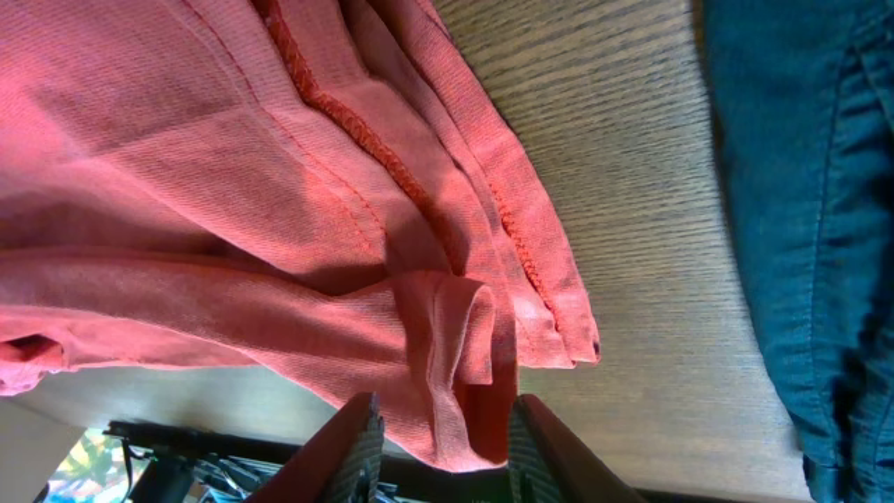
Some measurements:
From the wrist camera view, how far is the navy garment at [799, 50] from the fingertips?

9.3 cm.

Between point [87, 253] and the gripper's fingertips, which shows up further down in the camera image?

The gripper's fingertips.

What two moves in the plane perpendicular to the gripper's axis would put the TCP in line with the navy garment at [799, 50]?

6.0 cm to the right, 7.0 cm up.

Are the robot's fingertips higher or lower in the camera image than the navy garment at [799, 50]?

Lower.

